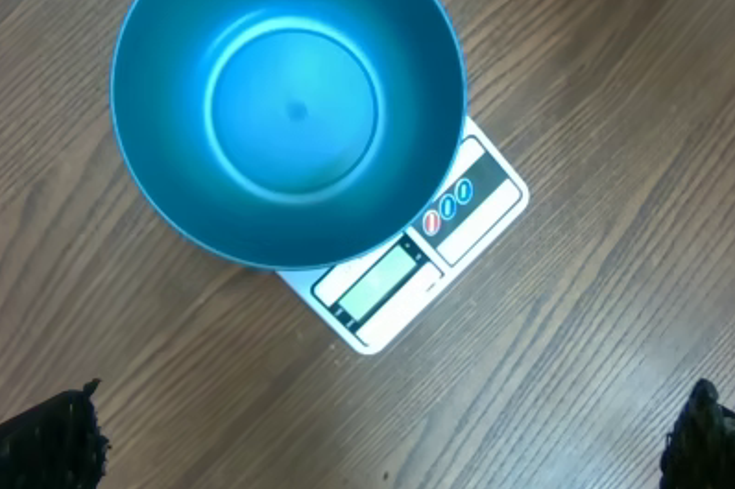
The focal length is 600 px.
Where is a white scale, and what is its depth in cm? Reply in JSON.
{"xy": [366, 294], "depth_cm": 37.6}
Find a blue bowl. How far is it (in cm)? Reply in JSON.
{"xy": [289, 76], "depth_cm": 34.3}
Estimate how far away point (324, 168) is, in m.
0.348
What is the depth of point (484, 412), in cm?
40.7
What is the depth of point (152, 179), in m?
0.286
